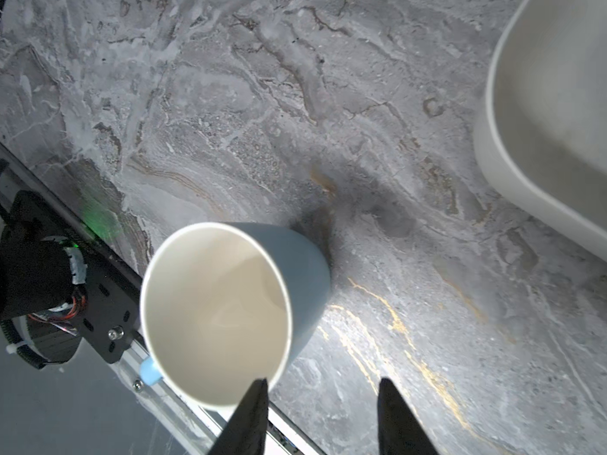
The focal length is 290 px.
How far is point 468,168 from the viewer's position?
0.618 ft

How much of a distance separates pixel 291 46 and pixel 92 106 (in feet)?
0.716

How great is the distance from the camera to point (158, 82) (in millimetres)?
278

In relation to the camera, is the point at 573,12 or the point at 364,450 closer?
the point at 573,12

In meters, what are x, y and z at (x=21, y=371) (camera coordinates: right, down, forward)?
(-0.319, 0.154, 0.351)

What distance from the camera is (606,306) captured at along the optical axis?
163mm

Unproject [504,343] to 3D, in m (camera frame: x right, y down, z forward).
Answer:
(0.133, 0.072, 0.183)

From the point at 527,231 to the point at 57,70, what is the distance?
45.8 centimetres

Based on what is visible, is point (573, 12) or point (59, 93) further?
point (59, 93)

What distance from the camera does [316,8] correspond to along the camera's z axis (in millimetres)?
224

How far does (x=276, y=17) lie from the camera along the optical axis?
235 mm

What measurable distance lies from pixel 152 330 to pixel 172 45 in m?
0.239

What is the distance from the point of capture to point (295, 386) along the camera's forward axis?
237 mm

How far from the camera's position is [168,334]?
0.159m

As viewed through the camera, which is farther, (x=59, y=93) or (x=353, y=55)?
(x=59, y=93)

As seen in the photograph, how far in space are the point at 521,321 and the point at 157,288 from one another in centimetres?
21.9

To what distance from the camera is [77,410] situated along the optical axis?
1.047ft

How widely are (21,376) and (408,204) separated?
1.498 feet

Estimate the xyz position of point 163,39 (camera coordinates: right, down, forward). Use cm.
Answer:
(-12.6, -16.1, 27.5)

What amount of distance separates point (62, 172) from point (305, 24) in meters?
0.292

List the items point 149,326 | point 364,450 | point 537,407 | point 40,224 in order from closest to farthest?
1. point 149,326
2. point 537,407
3. point 364,450
4. point 40,224

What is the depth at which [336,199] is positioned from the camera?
0.726 ft

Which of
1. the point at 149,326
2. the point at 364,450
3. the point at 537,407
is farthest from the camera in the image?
the point at 364,450
